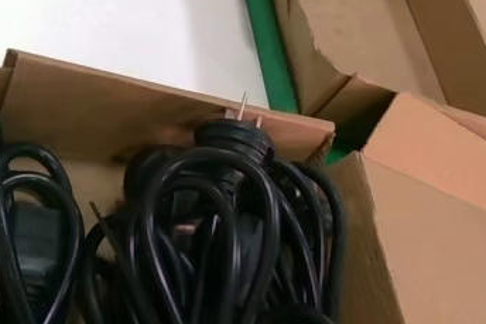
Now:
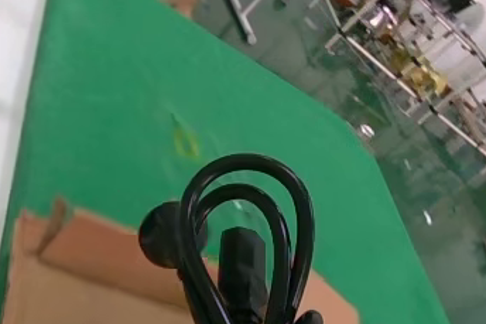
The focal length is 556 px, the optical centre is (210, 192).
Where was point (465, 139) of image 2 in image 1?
out of view
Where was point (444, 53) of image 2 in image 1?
out of view
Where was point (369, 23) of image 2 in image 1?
out of view
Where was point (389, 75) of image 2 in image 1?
out of view
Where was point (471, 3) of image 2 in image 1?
out of view
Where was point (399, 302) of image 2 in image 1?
out of view
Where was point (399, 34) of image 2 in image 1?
out of view
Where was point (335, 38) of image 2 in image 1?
out of view
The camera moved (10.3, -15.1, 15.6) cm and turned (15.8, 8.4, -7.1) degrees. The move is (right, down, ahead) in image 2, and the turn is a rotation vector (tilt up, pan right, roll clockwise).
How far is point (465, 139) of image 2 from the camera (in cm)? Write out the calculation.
Match in image 1: out of view, so can't triangulate
Depth by eye ≈ 518.6 cm
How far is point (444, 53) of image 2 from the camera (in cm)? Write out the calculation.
Match in image 1: out of view, so can't triangulate
Depth by eye ≈ 481.7 cm
